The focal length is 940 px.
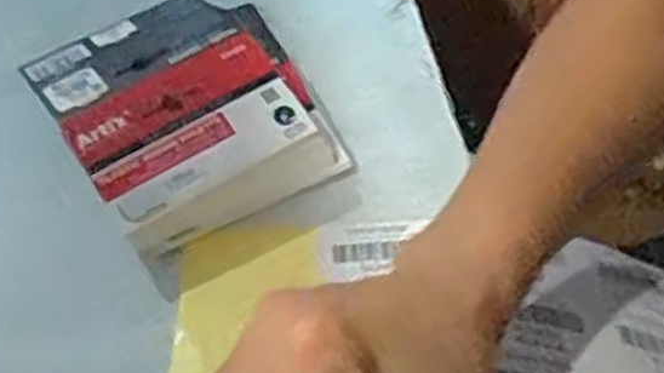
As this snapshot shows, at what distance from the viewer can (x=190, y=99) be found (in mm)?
437

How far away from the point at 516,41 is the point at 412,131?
2.000ft

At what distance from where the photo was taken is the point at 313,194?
44.5cm

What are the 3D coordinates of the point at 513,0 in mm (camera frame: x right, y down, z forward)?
(198, -204, 1030)

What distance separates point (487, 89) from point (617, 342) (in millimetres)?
694

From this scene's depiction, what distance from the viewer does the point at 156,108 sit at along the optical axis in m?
0.433

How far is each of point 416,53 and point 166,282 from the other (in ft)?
0.613

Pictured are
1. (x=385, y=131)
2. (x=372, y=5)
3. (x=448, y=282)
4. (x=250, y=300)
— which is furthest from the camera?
(x=372, y=5)

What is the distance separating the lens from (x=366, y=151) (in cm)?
46.6

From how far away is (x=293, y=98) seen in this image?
44.3 centimetres

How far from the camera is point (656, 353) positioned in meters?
0.395

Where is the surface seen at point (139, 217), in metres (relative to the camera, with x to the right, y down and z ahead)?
(-0.085, 0.014, 0.412)

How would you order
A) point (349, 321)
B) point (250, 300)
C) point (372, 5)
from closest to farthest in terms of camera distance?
1. point (349, 321)
2. point (250, 300)
3. point (372, 5)

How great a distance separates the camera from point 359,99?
49.5 centimetres

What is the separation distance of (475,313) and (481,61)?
781 mm

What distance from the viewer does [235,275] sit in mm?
419

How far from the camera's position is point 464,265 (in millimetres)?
312

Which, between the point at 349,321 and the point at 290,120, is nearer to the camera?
the point at 349,321

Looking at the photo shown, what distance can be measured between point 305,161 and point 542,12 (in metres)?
0.674

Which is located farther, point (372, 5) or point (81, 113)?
point (372, 5)

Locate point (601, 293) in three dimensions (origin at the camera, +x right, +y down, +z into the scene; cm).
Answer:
(11.7, 4.7, 41.4)

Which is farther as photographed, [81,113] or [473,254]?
[81,113]
